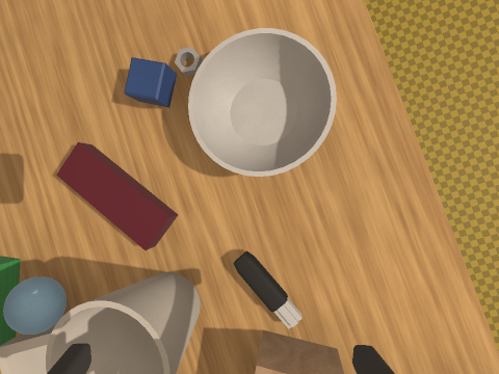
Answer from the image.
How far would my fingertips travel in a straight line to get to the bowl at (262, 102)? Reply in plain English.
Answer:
The bowl at (262, 102) is located 6.2 inches from the end effector's fingertips.
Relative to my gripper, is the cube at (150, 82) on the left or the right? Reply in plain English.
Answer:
For alignment with the cube at (150, 82), the direction of travel is left.
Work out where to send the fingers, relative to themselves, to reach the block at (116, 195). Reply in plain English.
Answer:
In the tool frame, the block at (116, 195) is offset from the fingertips by 2.9 inches to the left, 1.4 inches up and 4.5 inches forward.
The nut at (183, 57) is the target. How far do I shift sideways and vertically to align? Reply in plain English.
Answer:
The sideways and vertical offset from the gripper's axis to the nut at (183, 57) is 1.1 inches to the left and 5.1 inches up.
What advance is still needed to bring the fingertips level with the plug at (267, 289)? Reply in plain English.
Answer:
Looking down the gripper's axis, the fingertips are behind the plug at (267, 289) by 3.4 inches.
